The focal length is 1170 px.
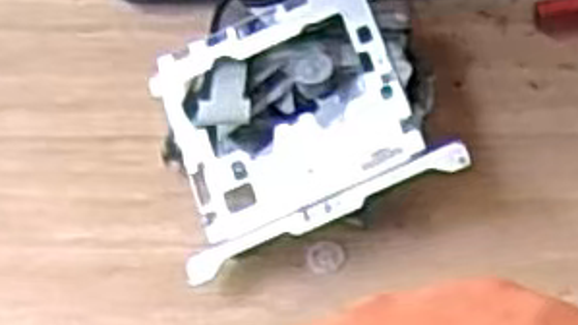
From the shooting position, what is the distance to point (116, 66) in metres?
0.827

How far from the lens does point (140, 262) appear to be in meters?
0.751

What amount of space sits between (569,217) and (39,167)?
1.127 feet

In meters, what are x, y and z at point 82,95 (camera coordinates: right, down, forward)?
(-0.138, -0.044, 0.817)

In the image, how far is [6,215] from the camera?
2.531ft

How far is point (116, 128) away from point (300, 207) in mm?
165

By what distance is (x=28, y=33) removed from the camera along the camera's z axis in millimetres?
840

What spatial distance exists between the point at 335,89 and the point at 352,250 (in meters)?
0.102

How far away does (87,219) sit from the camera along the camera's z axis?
76.5 centimetres

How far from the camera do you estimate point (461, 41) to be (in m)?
0.797

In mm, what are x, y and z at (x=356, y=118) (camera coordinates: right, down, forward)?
(41, -26, 715)

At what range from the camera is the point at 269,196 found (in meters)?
0.712

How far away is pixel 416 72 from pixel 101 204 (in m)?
0.217

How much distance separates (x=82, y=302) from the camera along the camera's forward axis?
0.746 meters

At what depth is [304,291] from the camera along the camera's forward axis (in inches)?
28.19

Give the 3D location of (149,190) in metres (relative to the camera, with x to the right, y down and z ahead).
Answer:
(-0.088, 0.018, 0.765)

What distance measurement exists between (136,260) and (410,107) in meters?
0.197

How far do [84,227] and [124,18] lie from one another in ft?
0.533
